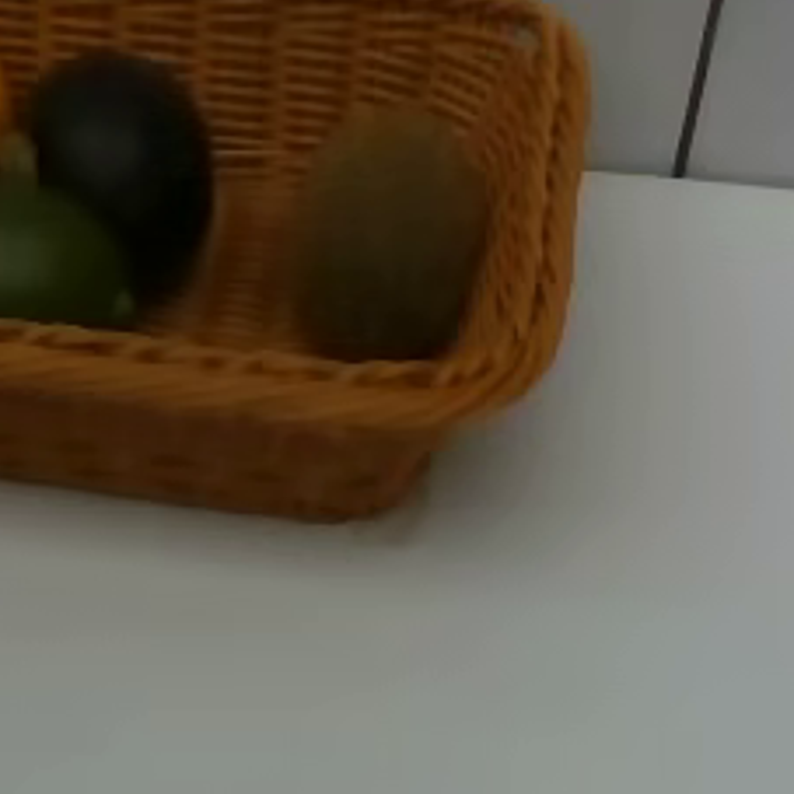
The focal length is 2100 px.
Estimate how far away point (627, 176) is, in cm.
66.7
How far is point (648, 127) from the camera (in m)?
0.670
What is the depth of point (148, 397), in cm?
49.9
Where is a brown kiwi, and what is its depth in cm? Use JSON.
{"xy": [397, 211], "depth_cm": 55.9}
